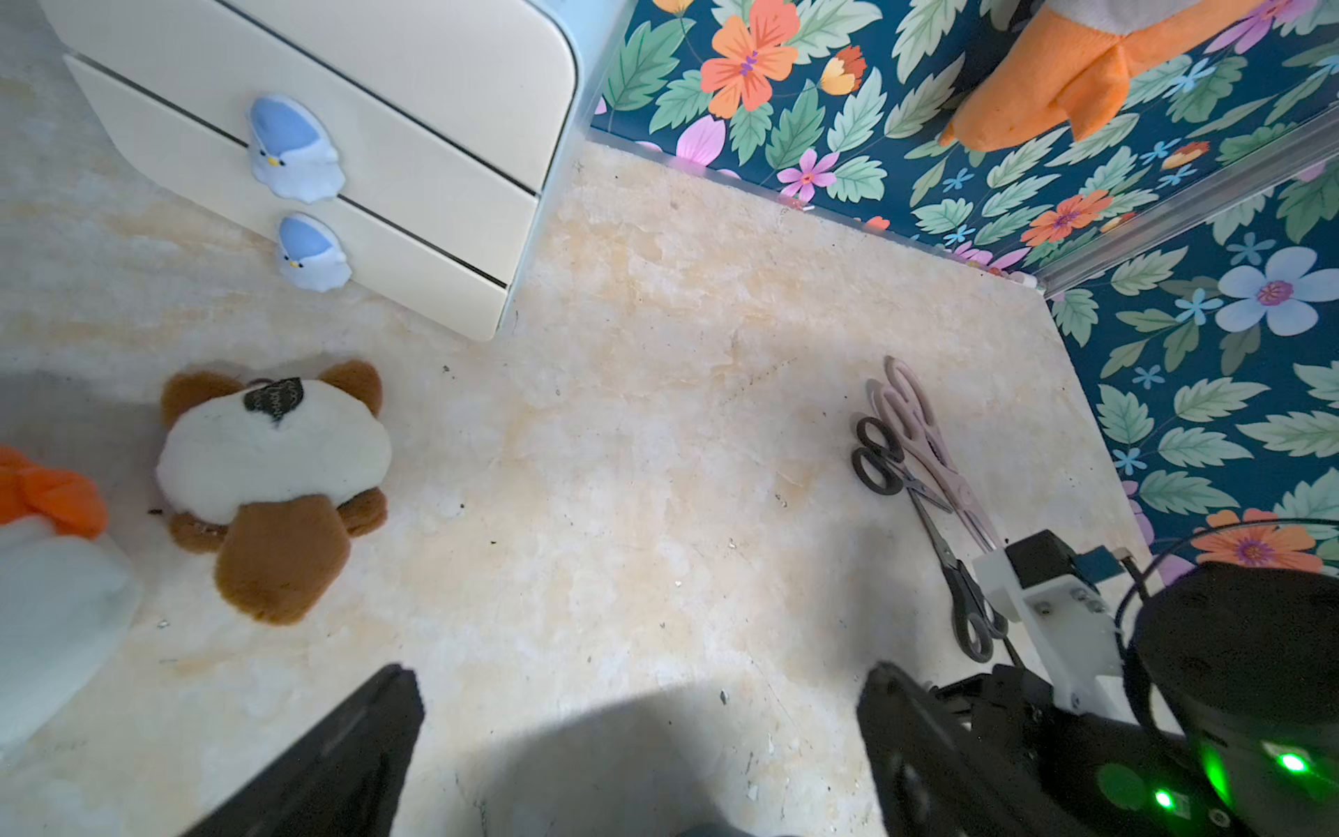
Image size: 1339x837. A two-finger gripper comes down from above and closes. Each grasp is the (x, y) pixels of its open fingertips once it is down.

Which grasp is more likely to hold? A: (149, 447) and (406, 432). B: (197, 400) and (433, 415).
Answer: A

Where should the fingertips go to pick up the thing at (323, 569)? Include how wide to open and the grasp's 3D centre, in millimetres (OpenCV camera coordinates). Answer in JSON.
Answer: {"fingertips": [[144, 514], [409, 469]], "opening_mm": 90, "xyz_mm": [-150, 27, 197]}

